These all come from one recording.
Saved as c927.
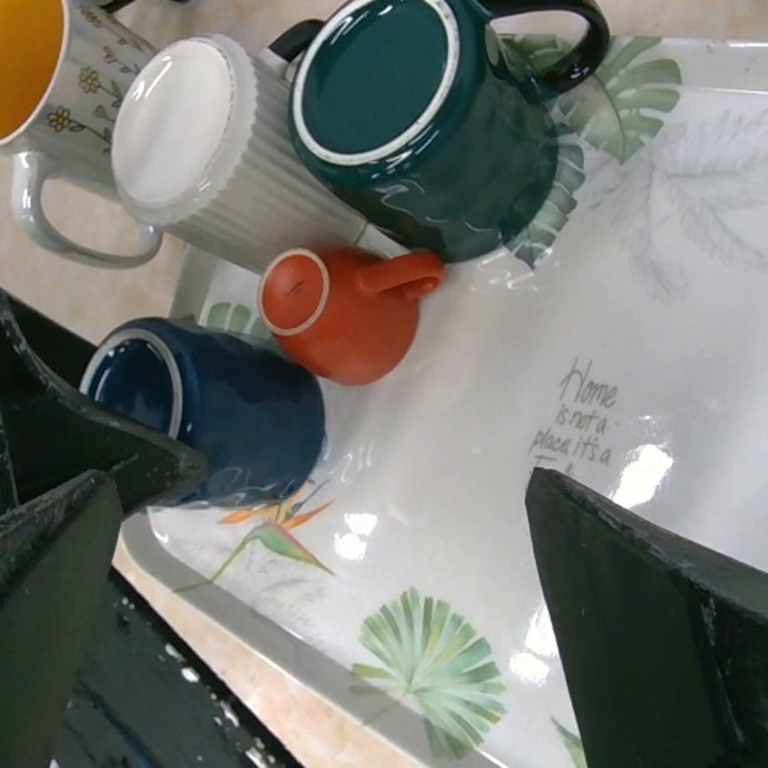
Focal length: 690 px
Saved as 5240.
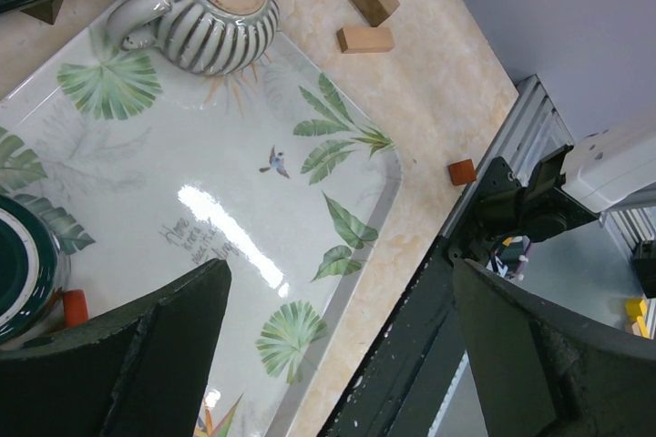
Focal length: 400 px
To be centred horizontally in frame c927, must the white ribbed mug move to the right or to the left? right
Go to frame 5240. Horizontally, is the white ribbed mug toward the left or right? left
